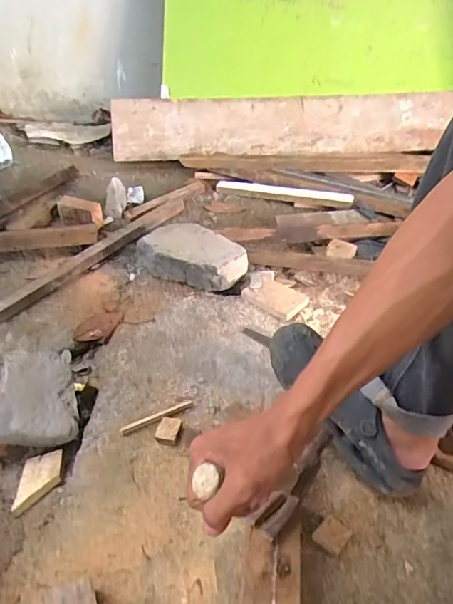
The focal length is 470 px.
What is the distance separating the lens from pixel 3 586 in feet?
1.831

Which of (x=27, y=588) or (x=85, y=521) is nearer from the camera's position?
(x=27, y=588)

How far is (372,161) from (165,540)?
1106mm

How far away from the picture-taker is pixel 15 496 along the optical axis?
656 millimetres

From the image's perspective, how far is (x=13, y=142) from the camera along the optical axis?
1.381 m

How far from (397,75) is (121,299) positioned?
1.096m

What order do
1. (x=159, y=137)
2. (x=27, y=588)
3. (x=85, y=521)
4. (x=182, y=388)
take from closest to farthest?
(x=27, y=588) → (x=85, y=521) → (x=182, y=388) → (x=159, y=137)

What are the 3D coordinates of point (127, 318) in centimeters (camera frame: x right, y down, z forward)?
(-18.9, 3.2, 90.6)

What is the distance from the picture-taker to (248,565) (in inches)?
18.93

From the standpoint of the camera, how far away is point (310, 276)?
102.0cm

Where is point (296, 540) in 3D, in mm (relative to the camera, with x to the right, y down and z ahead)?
(75, 255, 506)

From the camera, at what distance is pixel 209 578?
1.826ft

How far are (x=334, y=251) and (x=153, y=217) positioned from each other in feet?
1.406

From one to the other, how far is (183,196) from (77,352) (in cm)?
51.9

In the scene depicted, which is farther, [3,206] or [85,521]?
[3,206]

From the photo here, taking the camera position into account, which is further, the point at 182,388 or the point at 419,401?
the point at 182,388

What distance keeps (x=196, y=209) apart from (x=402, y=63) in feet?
2.640

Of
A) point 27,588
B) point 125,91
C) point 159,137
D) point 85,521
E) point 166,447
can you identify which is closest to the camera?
point 27,588

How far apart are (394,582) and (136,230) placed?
2.691 feet

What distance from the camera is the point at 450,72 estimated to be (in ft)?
4.609

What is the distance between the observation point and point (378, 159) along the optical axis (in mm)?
1318

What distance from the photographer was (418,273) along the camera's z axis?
0.344 metres

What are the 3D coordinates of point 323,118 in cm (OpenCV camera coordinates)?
(28.9, -54.9, 142.0)
